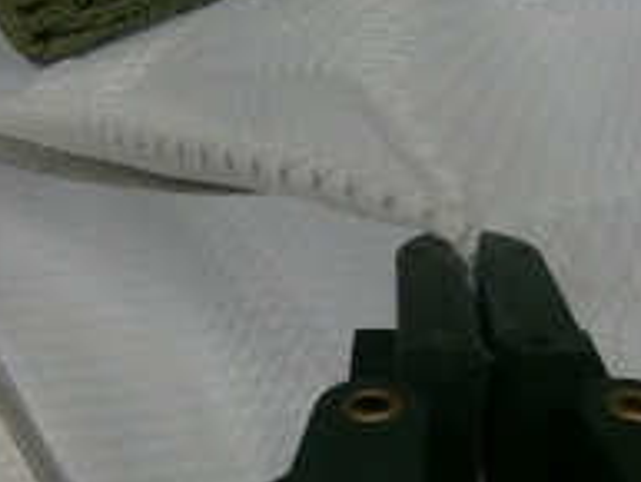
[INFO] pixel (104, 470) depth value: 20.0 centimeters
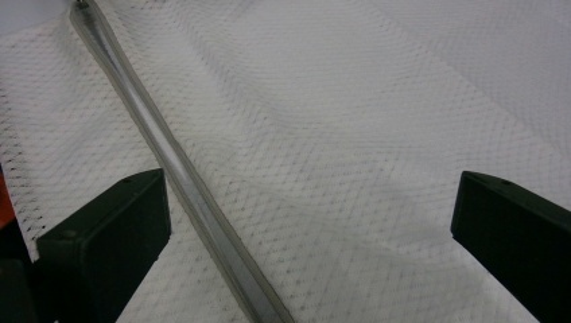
[INFO] pixel (191, 18) depth value: 24.5 centimeters
